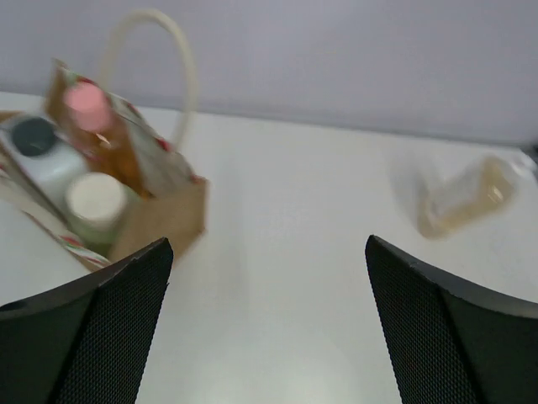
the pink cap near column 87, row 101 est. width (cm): 3.3
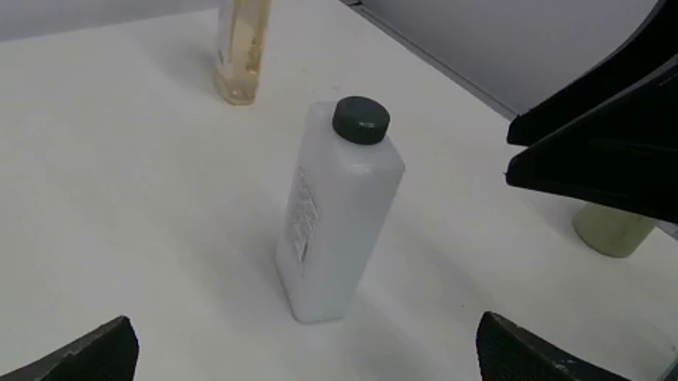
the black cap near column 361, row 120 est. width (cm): 3.4
